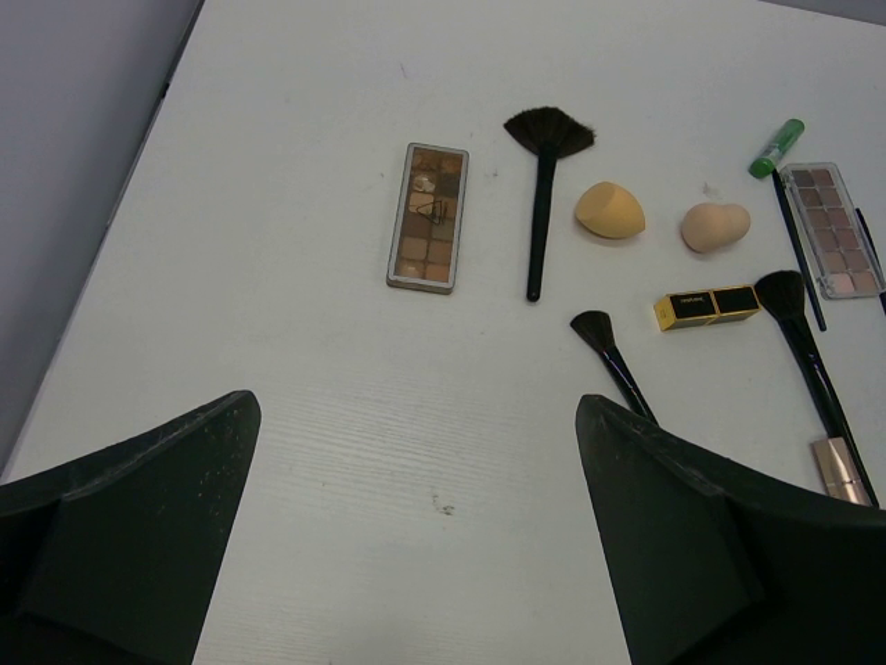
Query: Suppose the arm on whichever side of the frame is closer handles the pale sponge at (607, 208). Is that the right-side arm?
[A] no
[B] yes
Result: B
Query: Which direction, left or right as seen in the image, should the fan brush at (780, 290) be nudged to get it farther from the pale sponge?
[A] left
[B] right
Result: B
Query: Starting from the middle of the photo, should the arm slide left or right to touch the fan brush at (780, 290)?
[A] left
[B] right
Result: B
